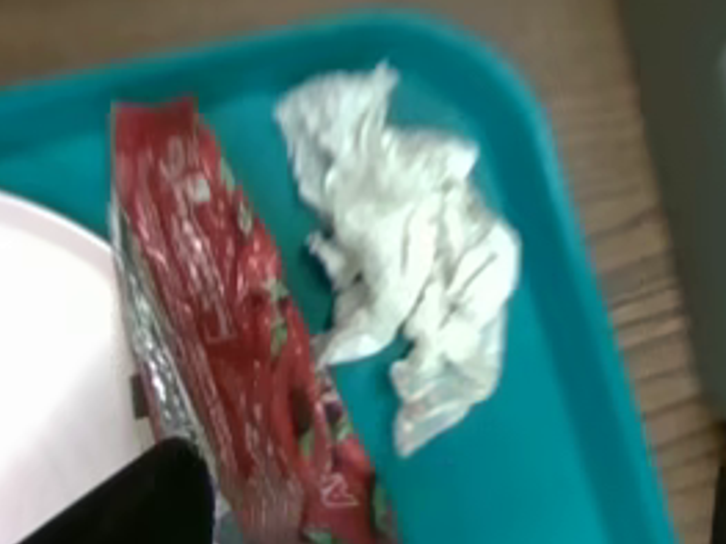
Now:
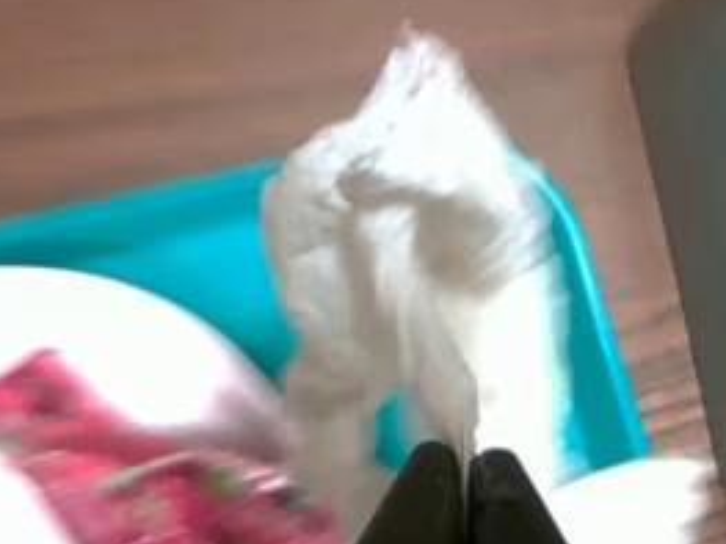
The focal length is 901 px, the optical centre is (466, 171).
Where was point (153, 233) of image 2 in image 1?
[55, 129]
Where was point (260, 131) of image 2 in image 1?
[178, 13]
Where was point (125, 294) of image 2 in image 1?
[19, 204]
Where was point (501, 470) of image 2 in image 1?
on the gripper
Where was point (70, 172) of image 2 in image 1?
out of view
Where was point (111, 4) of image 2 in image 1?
out of view
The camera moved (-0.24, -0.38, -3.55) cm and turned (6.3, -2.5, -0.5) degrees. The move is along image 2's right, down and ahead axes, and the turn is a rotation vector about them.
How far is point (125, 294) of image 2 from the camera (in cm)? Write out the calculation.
In image 1: (19, 204)
Lens distortion: small
With the camera's turn undone = (19, 204) rotated by (-6.3, 2.5, 0.5) degrees = (62, 299)
Parallax in x = 62 − 125 = -63 px
Pixels from centre = 62 − 466 = -404 px
Depth = (focal length × move right − pixels from centre × move ahead) / parallax = (901 × (-0.24) − (-404) × (-3.55)) / (-63) = (-216.24 − 1434.2) / (-63) = -1650.44 / (-63) = 26.2 cm
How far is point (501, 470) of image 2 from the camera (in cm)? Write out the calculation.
In image 1: it moves with the camera, so can't triangulate
Estimated depth ≈ 8.5 cm
